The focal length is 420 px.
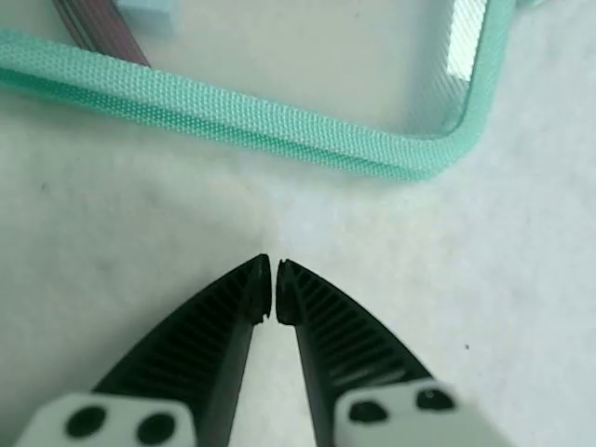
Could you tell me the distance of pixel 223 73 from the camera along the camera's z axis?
0.142 meters

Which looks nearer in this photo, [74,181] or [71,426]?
[71,426]

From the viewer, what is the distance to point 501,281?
0.493ft

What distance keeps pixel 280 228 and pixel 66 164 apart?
73 millimetres

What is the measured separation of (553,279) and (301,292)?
95mm

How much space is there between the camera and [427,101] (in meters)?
0.149

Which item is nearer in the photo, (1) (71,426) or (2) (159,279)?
(1) (71,426)

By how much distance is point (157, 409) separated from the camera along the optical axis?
73 mm

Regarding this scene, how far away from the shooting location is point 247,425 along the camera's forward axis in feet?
0.443

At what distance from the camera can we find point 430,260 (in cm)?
14.5

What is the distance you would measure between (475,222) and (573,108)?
60mm

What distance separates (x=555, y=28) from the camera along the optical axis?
0.161m

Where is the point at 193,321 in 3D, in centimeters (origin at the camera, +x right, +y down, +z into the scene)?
(-2.8, 2.4, 10.3)

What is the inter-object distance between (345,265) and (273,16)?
0.294 feet

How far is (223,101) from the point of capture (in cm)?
13.6

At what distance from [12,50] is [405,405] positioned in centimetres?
14.6

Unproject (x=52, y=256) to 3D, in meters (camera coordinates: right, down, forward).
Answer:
(-0.081, 0.010, 0.134)

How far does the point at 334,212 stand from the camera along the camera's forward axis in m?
0.143

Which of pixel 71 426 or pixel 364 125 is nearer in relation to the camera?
pixel 71 426

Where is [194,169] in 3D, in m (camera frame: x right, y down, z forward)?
(-0.038, -0.019, 0.142)

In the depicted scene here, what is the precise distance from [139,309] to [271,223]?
0.166 ft
